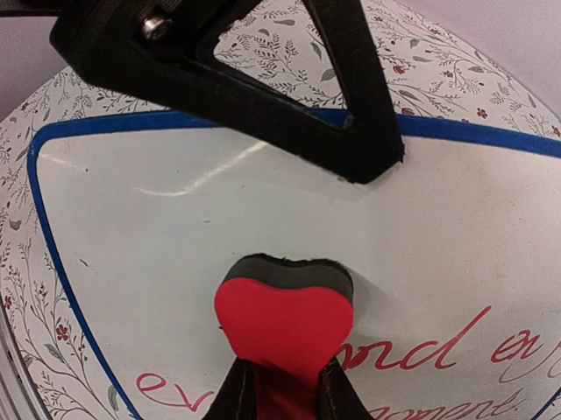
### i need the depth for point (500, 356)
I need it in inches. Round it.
4 inches or so.

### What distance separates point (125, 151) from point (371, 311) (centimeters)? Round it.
Around 10 centimeters.

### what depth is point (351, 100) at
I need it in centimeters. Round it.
6 centimeters.

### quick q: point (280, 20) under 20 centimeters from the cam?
No.

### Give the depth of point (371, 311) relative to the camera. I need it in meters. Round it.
The camera is 0.10 meters from point (371, 311).

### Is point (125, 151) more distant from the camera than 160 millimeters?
No.

